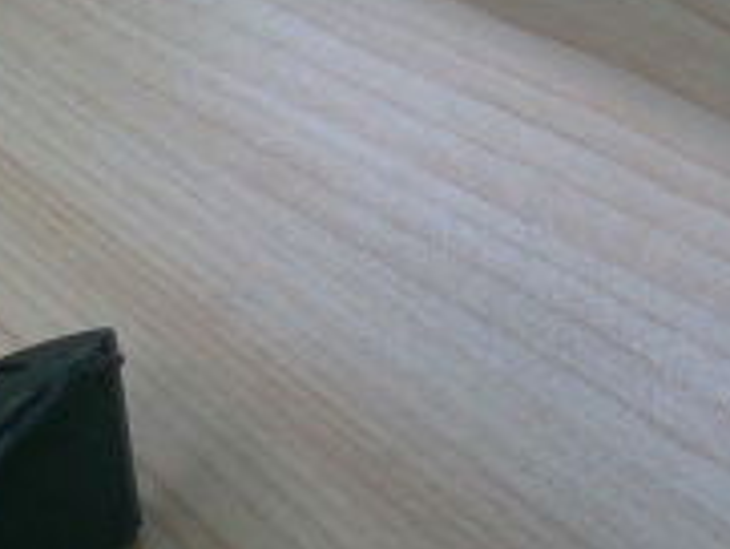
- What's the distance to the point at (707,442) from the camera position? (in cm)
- 9.8 cm
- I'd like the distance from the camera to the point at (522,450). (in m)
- 0.100 m
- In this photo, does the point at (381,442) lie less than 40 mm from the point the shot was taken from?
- no
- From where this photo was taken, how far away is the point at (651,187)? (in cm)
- 11.5 cm
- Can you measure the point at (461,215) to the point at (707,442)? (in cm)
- 4.2 cm
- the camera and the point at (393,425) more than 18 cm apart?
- no
